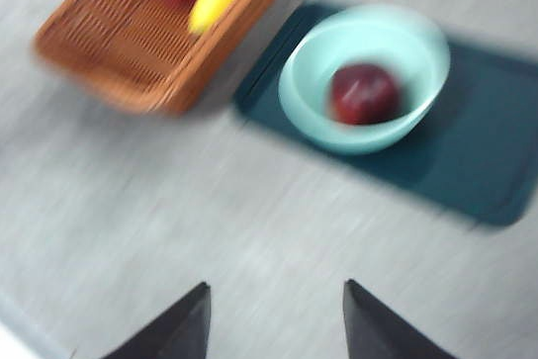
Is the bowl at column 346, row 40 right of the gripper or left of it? Right.
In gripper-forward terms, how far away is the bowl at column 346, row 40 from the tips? Around 30.2 cm.
